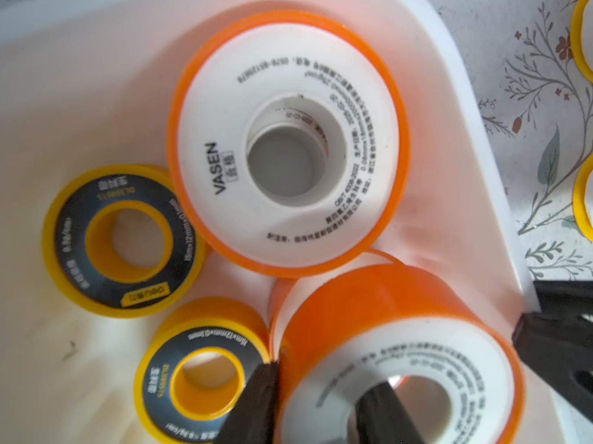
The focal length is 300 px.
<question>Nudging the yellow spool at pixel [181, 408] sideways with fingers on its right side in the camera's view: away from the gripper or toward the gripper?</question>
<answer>away from the gripper</answer>
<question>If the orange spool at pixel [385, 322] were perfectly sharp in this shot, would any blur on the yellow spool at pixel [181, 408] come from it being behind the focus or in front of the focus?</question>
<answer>behind the focus</answer>
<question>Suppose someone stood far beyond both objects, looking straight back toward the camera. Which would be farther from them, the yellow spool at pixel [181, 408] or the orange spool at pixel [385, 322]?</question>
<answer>the orange spool</answer>
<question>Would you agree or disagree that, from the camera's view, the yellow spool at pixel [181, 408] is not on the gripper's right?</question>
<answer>agree</answer>
